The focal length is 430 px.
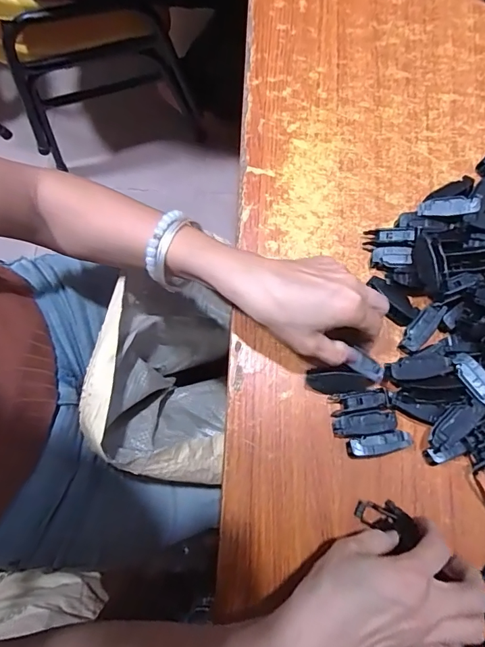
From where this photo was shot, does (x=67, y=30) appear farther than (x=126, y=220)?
Yes

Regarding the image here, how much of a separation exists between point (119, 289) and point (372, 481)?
0.271m

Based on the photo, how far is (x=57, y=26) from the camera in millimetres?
700

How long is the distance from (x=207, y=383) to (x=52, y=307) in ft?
0.797

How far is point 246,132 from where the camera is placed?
16.05 inches

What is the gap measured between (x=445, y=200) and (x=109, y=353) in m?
0.319

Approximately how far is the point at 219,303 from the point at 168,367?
4.20 inches

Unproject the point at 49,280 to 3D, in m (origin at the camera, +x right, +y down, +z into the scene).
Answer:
(-0.208, -0.046, 0.463)

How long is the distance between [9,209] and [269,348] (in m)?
0.233

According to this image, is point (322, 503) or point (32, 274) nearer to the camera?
point (322, 503)

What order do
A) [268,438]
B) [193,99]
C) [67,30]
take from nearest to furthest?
1. [268,438]
2. [67,30]
3. [193,99]

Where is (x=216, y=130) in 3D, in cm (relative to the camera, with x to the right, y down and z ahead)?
(-6.3, -47.2, 104.4)

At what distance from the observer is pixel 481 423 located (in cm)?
32.8

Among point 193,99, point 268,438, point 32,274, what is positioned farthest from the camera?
point 193,99

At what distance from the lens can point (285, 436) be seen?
0.356 meters

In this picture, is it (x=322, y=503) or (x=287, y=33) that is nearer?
(x=322, y=503)

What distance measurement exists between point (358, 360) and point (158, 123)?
93.7 centimetres

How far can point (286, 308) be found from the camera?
0.299 meters

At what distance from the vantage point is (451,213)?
36.6cm

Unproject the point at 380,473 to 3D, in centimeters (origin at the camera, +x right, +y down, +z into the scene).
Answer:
(11.3, 12.2, 35.0)

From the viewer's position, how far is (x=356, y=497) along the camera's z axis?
0.346 m

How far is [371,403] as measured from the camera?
0.348 meters

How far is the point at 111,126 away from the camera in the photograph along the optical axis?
1.076 metres
